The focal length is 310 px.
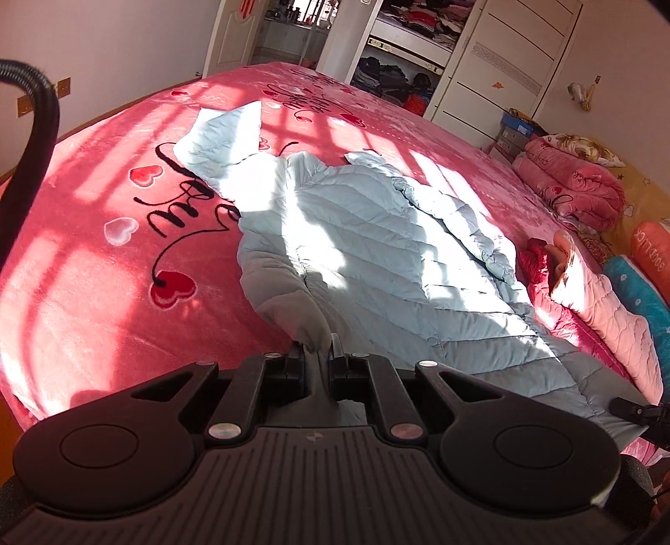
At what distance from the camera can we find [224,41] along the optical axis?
1954mm

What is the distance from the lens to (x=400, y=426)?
62mm

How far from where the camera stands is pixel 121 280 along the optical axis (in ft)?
0.749

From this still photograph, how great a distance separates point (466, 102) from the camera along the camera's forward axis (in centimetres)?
207.9

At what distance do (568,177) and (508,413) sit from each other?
152.1cm

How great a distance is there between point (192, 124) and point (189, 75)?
6.402 ft

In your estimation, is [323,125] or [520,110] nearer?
[323,125]

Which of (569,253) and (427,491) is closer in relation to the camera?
(427,491)

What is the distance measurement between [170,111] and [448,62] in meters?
2.355

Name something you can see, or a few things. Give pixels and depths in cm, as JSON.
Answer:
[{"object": "red blanket", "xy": [84, 260], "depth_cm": 22.5}]

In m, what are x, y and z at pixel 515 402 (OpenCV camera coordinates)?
(0.051, 0.034, 0.064)

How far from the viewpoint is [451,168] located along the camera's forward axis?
2.694 feet

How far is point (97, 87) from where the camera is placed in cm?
108.1

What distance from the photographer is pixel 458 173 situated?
2.677 feet

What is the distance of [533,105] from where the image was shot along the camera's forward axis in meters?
1.906

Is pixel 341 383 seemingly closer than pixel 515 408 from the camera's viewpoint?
No

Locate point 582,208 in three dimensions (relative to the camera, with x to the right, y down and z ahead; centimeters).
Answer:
(119.9, -27.2, 101.5)

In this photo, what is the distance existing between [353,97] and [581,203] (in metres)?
1.112
